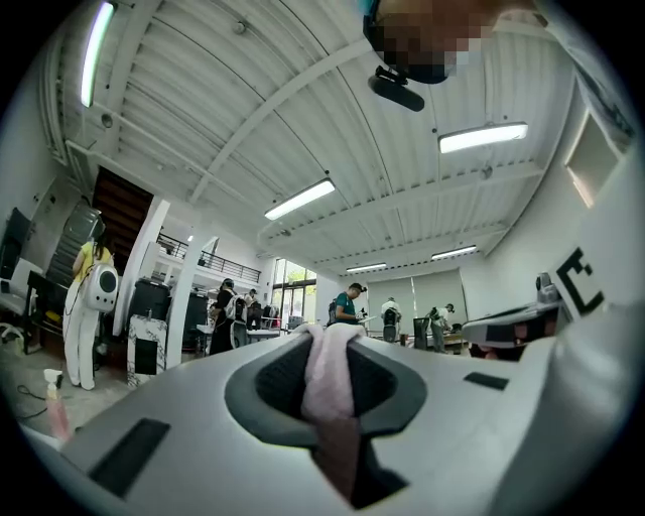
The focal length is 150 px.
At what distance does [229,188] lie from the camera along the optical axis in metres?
1.857

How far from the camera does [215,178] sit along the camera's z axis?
1.654m

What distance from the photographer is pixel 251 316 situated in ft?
13.574

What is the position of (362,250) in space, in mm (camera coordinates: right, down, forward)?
(1168, -210, 4130)

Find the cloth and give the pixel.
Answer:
(328, 375)

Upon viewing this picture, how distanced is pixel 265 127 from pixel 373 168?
139.4cm

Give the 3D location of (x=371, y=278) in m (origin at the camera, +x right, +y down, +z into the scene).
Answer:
(1.824, 0.739, 5.242)

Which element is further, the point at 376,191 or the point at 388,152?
the point at 376,191

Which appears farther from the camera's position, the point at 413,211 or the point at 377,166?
the point at 413,211

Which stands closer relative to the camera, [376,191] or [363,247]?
[376,191]

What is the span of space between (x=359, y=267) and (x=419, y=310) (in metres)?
2.508

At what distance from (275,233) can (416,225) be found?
122.44 inches

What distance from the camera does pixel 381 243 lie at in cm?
370.3

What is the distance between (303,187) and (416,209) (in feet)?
6.605

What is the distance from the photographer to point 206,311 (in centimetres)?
231.6

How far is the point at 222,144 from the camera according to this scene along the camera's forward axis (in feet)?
4.602

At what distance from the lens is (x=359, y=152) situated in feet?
5.180

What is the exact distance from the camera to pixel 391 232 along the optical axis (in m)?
3.179
